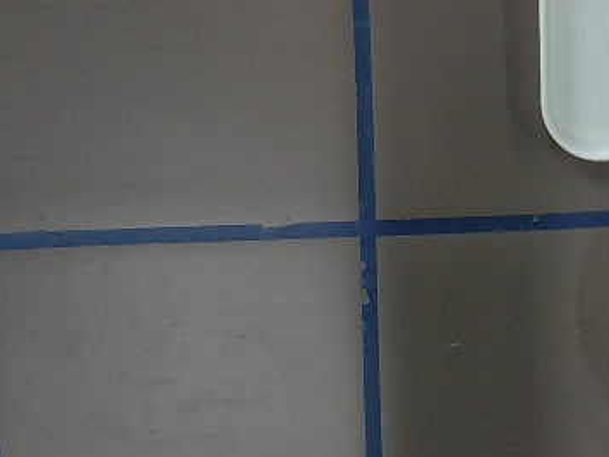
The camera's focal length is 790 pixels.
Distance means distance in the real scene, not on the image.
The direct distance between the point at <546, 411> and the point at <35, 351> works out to 320 millimeters.
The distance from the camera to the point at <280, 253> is 487 millimeters.
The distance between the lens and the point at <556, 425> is 492 millimeters.
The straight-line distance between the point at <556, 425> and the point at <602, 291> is 89 millimeters.
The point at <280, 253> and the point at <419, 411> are 131 millimeters apart.
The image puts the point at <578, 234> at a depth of 475 millimeters.
